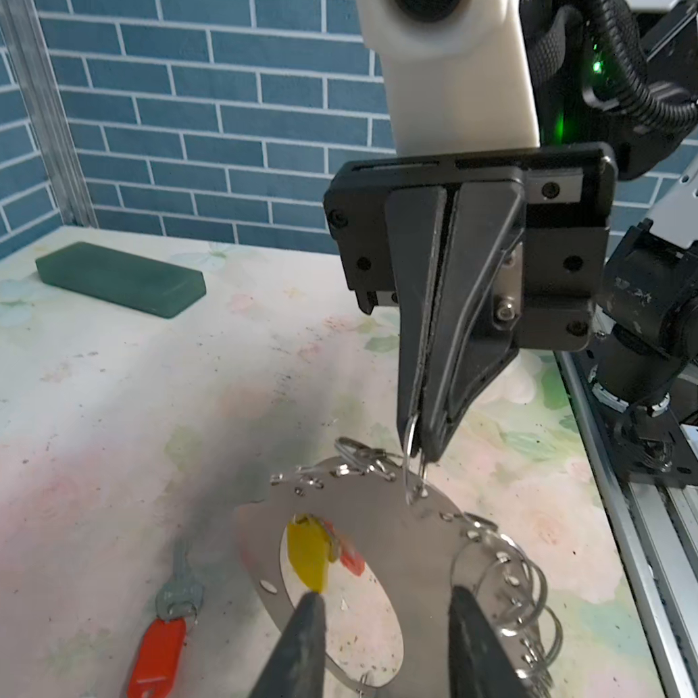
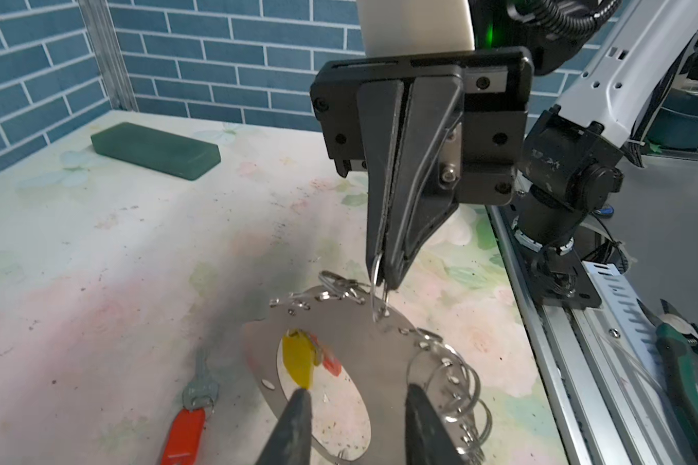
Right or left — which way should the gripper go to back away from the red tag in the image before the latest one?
right
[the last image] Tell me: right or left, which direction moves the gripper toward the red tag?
left
